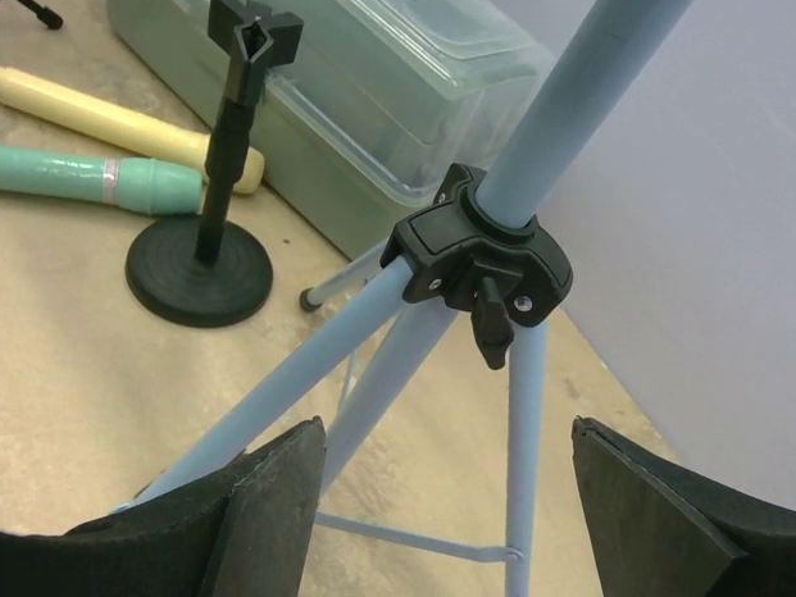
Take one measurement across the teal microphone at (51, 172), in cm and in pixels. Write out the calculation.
Physical span ≈ 3.3 cm
Endpoints: (49, 195), (54, 152)
Span in the image = √((54 − 49)² + (195 − 152)²) = 43 px
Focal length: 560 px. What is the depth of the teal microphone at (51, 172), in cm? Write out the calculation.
Distance = focal length × physical span ÷ span in the image = 560 × 3.3 ÷ 43 = 43.0 cm
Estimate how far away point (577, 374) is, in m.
0.585
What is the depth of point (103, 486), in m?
0.331
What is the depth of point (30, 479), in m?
0.317
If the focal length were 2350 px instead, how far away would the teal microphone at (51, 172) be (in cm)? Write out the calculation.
Distance = focal length × physical span ÷ span in the image = 2350 × 3.3 ÷ 43 = 180.3 cm
